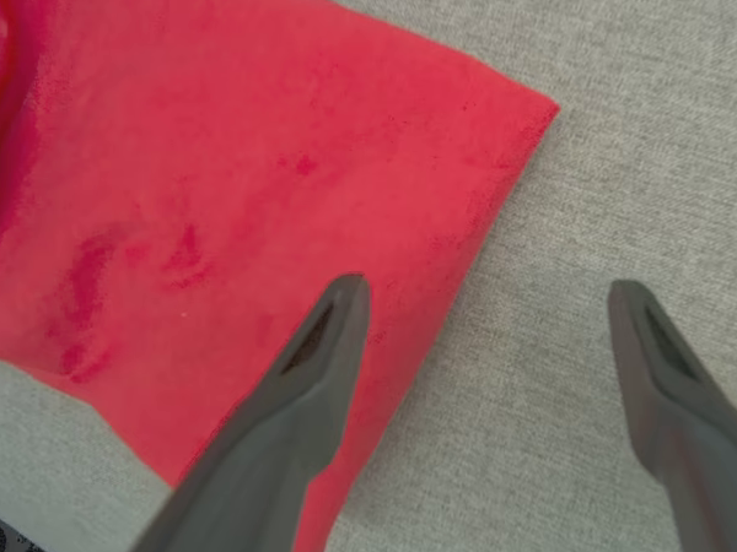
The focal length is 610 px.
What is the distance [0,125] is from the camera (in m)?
0.204

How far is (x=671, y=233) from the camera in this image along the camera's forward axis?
14.6 cm

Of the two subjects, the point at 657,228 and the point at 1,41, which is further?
the point at 1,41

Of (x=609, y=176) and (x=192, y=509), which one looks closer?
(x=192, y=509)

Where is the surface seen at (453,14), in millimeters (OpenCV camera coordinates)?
(24, -75, 167)

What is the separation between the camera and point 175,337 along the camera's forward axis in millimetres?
182

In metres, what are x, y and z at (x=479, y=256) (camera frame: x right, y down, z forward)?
(0.031, -0.005, 0.167)

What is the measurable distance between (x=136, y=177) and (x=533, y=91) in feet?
0.378

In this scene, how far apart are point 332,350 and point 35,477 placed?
21.6 centimetres

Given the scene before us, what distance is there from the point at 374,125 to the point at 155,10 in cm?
7.7

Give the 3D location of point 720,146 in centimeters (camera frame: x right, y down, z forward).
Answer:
(8.8, -3.2, 14.0)

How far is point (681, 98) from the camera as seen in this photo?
0.143 m

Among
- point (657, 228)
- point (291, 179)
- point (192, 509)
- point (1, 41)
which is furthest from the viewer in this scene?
point (1, 41)

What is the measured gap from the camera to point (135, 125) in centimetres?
18.4

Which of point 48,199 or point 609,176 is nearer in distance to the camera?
point 609,176

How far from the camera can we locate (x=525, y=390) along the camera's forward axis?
165 mm

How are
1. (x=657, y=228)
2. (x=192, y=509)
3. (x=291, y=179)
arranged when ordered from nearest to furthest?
(x=192, y=509) → (x=657, y=228) → (x=291, y=179)

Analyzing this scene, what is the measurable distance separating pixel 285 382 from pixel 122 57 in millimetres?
142

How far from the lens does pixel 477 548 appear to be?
0.580ft

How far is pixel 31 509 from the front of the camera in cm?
26.2

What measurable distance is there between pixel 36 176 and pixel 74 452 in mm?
106

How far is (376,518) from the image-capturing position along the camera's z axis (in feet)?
0.623

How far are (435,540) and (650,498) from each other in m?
0.064
